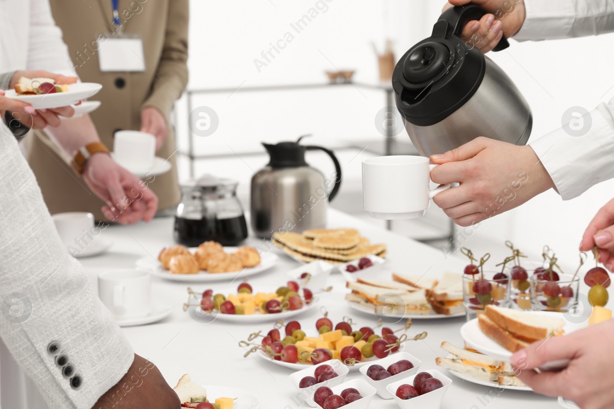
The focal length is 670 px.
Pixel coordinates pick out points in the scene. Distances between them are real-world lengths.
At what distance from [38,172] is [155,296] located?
3.11ft

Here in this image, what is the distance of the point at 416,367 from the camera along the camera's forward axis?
100cm

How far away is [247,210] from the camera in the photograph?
2.88 meters

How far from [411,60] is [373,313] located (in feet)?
1.80

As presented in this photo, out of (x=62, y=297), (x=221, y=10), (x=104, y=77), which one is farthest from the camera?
(x=221, y=10)

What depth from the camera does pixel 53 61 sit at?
1.99 m

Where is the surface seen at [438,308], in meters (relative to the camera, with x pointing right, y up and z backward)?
(0.26, -0.20, -1.32)

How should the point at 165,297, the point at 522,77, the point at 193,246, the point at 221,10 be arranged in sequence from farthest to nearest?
1. the point at 221,10
2. the point at 522,77
3. the point at 193,246
4. the point at 165,297

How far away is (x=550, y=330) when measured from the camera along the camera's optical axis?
1.02m

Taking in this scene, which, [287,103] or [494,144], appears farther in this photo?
[287,103]

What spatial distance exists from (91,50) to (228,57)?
2.79m

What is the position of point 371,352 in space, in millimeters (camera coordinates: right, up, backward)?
(104, -241, -1097)

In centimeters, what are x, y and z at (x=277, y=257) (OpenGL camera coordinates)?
(-8, -15, -190)

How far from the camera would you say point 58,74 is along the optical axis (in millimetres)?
1554

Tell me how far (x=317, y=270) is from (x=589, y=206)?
2.27 m

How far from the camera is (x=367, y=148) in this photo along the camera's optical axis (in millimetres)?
4650

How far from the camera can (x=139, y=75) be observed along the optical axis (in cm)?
244

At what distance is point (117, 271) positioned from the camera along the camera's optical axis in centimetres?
143

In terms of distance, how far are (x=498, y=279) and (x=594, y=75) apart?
2.45m

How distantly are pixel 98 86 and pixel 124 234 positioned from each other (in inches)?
33.4

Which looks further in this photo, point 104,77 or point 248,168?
point 248,168

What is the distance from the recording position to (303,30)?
5.29m

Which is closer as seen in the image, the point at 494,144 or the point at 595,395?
the point at 595,395
